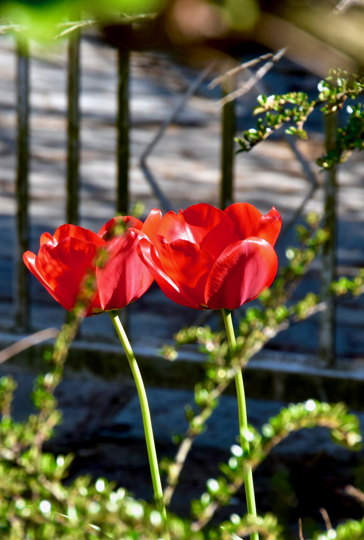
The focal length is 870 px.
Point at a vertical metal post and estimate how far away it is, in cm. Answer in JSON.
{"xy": [22, 188], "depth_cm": 163.0}
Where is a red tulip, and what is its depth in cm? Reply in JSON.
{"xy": [214, 254], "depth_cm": 55.7}
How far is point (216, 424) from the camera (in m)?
1.737
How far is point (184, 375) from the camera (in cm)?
160.1
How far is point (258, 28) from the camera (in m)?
0.349
